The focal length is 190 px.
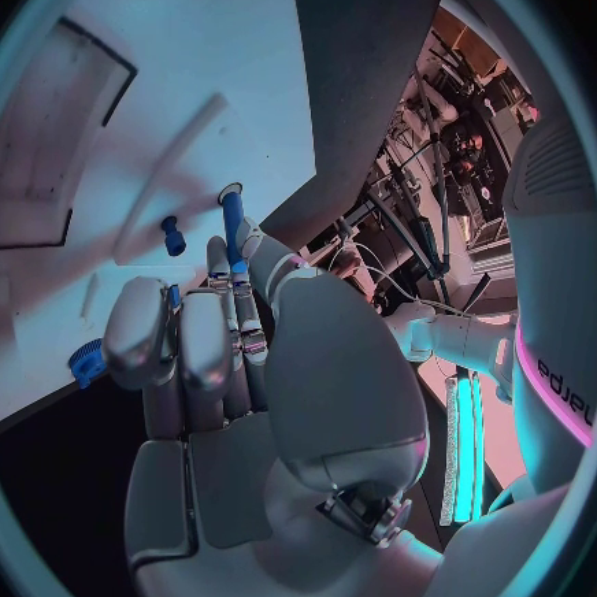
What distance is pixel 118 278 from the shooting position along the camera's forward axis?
0.101 m

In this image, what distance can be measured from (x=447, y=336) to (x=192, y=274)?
515mm

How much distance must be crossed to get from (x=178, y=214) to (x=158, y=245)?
0.095 feet

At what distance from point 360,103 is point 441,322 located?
1.368 ft

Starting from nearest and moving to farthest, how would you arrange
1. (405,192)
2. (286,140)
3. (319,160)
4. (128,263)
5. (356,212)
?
(128,263), (286,140), (319,160), (405,192), (356,212)

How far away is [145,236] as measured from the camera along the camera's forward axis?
9.5 centimetres

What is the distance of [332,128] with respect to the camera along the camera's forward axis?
0.153 meters

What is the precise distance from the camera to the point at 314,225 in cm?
46.2

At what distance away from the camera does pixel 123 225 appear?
0.077 meters

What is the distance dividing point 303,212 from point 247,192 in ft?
0.610

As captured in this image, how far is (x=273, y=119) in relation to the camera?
0.332ft

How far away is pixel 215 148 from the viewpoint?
0.285 feet

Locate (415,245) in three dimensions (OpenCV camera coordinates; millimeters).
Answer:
(387, -138, 535)

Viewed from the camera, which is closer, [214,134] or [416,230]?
[214,134]

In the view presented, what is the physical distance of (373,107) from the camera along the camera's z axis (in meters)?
0.154

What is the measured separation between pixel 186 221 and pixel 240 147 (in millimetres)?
59

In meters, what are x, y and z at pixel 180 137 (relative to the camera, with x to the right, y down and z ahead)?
(-0.057, -0.065, 0.066)

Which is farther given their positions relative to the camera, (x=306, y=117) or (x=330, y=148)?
(x=330, y=148)

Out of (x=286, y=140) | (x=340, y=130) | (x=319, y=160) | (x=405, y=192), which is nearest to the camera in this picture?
(x=286, y=140)

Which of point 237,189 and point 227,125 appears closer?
point 227,125

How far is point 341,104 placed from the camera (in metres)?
0.129

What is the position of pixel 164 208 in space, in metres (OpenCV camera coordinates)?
(-0.083, -0.046, 0.092)

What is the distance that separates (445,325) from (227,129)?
50.0 cm
